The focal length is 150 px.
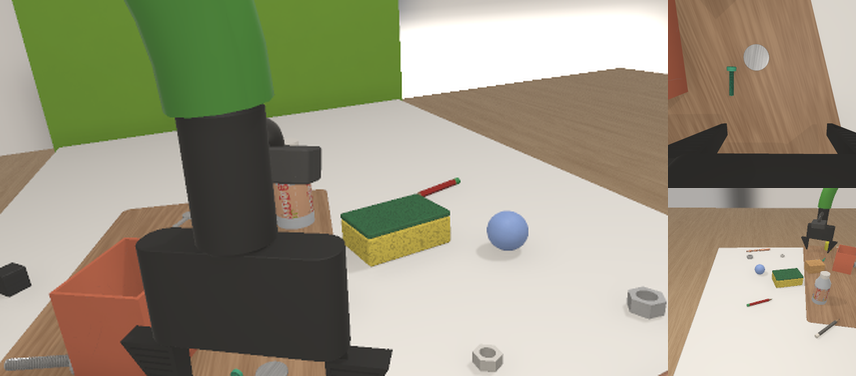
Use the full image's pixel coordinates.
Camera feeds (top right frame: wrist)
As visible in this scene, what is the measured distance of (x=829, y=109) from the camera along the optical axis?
0.160 m

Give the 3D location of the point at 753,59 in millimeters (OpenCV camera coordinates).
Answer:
(-8, -34, 154)

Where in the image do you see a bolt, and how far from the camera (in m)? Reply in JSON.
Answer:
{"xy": [731, 79], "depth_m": 0.157}

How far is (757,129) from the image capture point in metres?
0.175

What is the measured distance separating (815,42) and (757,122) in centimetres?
10.3

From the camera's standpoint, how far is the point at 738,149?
184 millimetres

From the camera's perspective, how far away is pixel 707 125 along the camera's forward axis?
0.180 metres

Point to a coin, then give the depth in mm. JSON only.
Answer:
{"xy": [756, 57], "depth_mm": 154}

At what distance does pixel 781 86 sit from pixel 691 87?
0.097 metres

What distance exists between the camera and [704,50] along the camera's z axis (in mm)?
160

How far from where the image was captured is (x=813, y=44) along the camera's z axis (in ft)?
0.481

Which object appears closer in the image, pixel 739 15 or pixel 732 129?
pixel 739 15

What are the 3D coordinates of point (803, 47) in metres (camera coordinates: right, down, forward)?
(0.041, -0.046, 0.148)

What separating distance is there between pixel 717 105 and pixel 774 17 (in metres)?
0.109

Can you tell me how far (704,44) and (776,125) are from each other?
11.4cm

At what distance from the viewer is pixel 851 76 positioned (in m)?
0.150

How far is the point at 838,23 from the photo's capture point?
0.460ft
